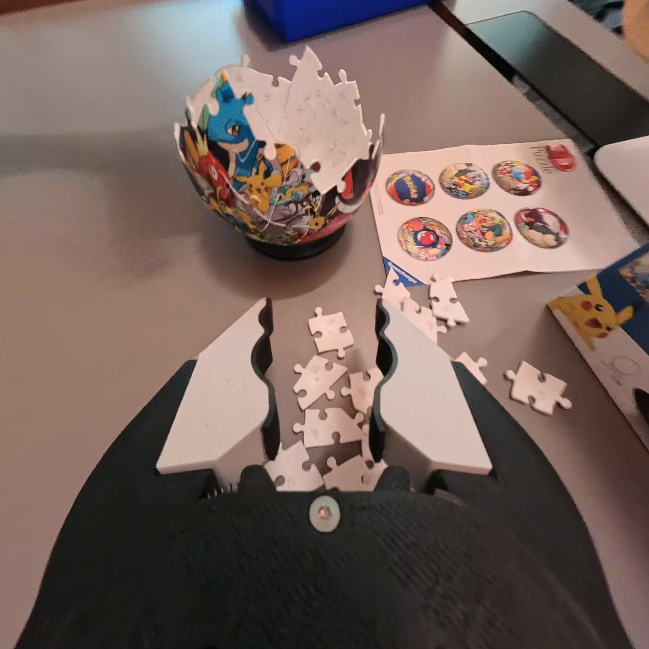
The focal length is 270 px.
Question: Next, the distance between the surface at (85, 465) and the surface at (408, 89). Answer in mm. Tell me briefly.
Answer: It's about 453 mm.

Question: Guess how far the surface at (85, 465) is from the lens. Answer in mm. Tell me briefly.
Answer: Around 172 mm.

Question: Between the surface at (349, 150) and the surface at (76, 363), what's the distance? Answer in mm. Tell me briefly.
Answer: About 259 mm, straight-line.

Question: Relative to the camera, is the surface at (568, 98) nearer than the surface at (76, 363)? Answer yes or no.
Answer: no

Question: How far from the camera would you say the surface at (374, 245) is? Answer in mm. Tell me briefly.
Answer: 231 mm from the camera.

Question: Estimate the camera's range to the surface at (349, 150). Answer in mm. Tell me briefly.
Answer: Maybe 214 mm.

